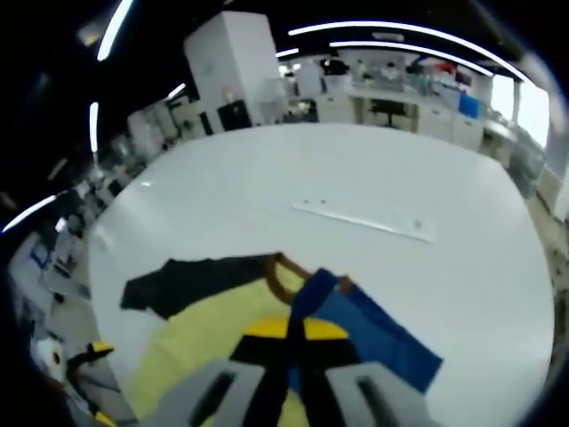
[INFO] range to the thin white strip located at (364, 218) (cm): 33.7
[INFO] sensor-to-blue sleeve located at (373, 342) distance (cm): 18.7
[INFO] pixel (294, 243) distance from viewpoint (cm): 33.1
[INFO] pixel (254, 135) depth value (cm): 87.9
